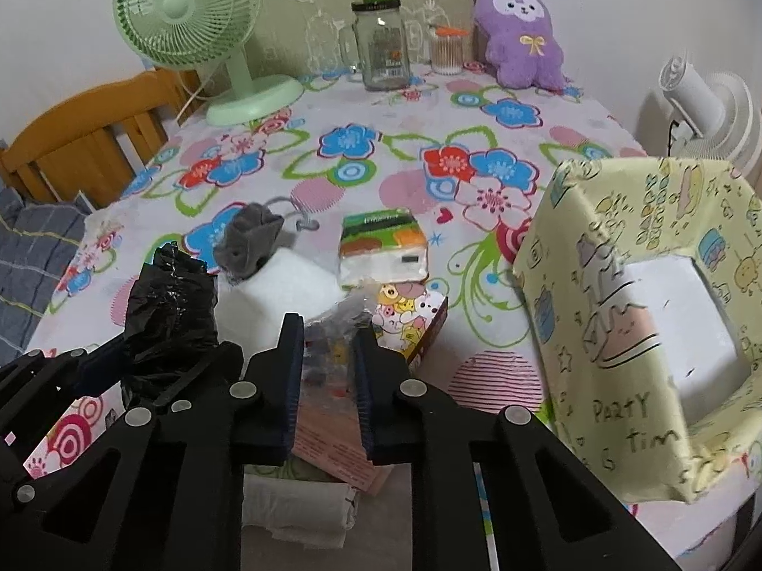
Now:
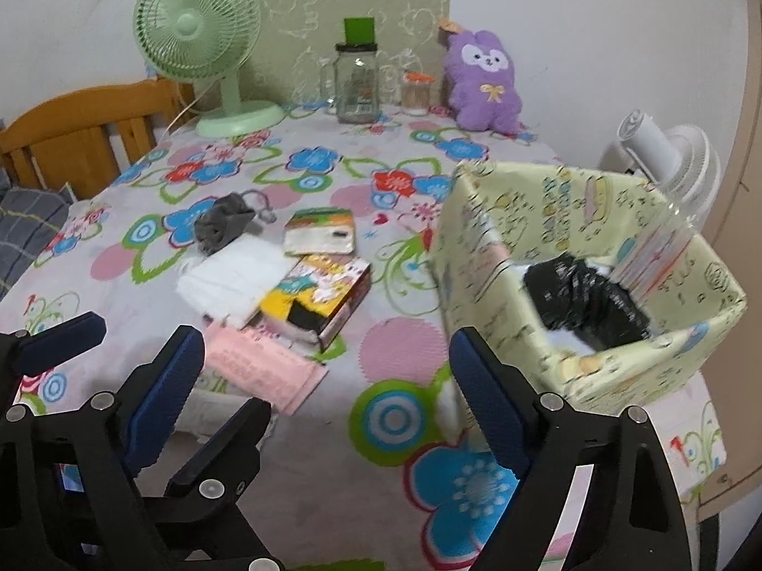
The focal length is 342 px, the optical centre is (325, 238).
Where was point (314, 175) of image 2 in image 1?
[352, 161]
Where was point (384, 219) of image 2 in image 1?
[448, 215]
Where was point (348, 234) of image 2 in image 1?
[420, 258]
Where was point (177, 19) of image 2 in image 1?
[163, 2]
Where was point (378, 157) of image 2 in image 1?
[423, 130]
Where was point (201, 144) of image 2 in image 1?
[215, 135]
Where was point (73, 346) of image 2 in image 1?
moved
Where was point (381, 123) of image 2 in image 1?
[415, 87]
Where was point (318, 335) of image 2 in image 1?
hidden
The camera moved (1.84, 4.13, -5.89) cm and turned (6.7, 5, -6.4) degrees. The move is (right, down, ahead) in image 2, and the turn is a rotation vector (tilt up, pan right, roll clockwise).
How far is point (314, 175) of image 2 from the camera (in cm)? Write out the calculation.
Match in image 1: (352, 161)
Lens distortion: small
Without the rotation = (352, 161) rotated by (-6.7, -5, 6.4) degrees = (328, 204)
Shift in y = 204 − 175 = 29 px
Pixels from centre = 204 − 238 = -34 px
Depth = (focal length × move down − pixels from centre × move ahead) / shift = (342 × 4.13 − (-34) × (-5.89)) / 29 = (1412.46 − 200.26) / 29 = 1212.2 / 29 = 41.8 cm
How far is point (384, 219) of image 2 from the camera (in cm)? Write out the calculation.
Match in image 1: (448, 215)
Lens distortion: small
Without the rotation = (448, 215) rotated by (-6.7, -5, 6.4) degrees = (415, 267)
Shift in y = 267 − 219 = 48 px
Pixels from centre = 267 − 238 = 29 px
Depth = (focal length × move down − pixels from centre × move ahead) / shift = (342 × 4.13 − 29 × (-5.89)) / 48 = (1412.46 − (-170.81)) / 48 = 1583.27 / 48 = 33.0 cm
